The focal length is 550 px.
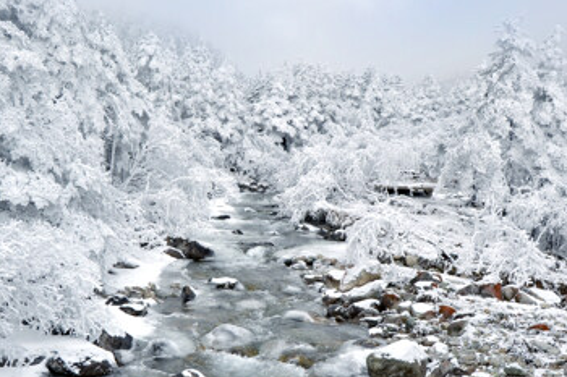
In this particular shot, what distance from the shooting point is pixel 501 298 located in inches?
657

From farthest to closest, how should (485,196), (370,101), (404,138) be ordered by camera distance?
(370,101)
(404,138)
(485,196)

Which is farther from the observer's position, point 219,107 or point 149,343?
point 219,107

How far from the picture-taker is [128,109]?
25319 mm

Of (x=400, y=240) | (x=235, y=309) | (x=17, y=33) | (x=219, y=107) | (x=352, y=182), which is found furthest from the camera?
(x=219, y=107)

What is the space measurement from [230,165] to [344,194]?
27691 millimetres

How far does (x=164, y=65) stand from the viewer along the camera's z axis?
42969 mm

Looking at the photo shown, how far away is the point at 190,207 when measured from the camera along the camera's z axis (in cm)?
2374

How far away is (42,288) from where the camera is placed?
1042cm

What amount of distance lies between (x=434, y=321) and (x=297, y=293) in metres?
5.58

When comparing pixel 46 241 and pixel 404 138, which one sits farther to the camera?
pixel 404 138

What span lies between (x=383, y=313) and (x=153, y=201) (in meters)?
12.0

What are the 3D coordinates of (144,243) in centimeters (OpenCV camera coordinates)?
(-614, 243, 2359)

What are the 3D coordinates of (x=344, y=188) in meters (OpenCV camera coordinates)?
(3.92, 0.05, 36.41)

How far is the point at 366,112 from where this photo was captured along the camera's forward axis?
63.8 metres

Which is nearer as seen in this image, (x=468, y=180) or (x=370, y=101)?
(x=468, y=180)

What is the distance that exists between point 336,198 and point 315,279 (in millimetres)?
15094

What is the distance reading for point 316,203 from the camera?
31.6 meters

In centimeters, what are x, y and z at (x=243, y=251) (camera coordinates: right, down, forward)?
(-195, 307, 2621)

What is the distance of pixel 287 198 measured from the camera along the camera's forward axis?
3353cm

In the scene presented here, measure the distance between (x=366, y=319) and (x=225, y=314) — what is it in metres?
4.25

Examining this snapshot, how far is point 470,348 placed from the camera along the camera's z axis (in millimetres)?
12913

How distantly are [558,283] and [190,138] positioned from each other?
18670 mm
